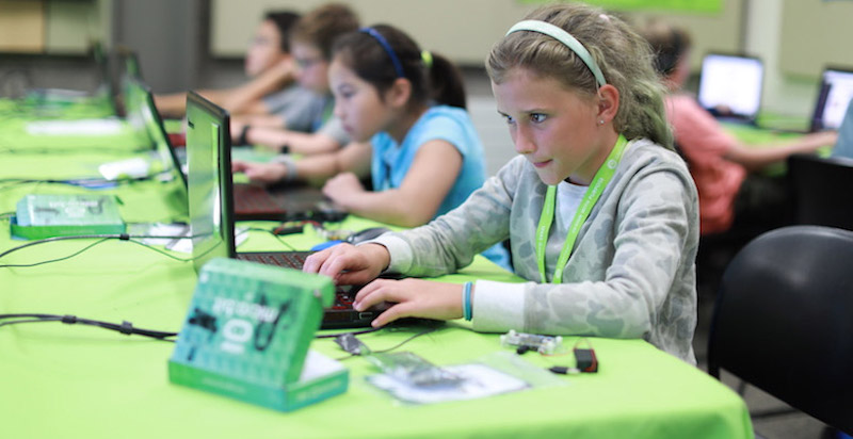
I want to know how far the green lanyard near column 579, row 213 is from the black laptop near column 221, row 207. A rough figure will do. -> 0.4 meters
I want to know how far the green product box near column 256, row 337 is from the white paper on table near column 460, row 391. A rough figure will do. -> 0.2 meters
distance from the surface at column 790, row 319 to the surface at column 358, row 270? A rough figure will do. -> 0.5 meters
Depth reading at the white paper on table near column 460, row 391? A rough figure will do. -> 1.2 meters
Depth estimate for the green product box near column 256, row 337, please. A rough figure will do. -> 1.2 meters
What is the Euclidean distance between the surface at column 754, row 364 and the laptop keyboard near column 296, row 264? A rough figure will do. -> 0.6 meters
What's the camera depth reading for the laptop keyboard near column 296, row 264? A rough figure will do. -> 1.6 meters
